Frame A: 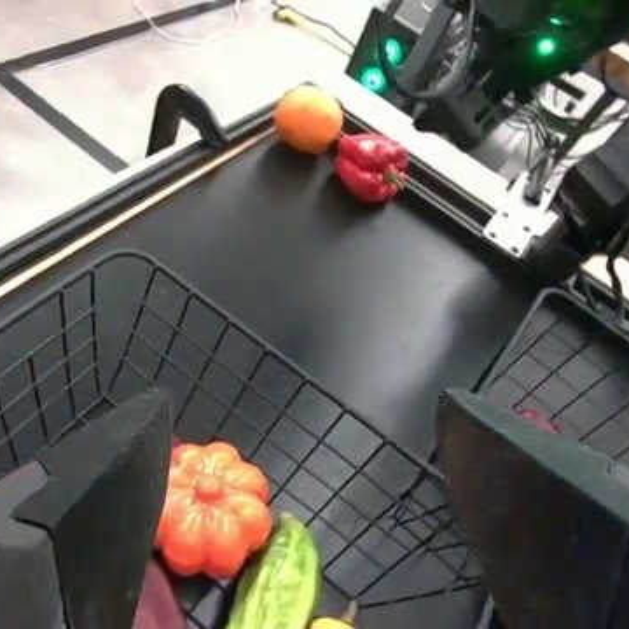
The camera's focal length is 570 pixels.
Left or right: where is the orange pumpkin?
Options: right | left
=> left
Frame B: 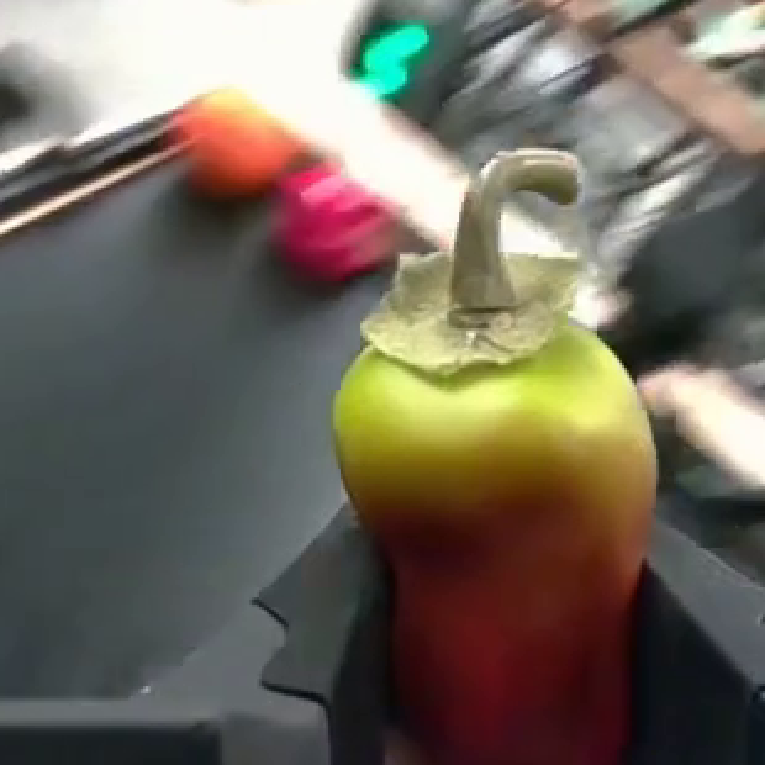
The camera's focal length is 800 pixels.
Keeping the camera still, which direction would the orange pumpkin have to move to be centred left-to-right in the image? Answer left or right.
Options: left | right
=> right
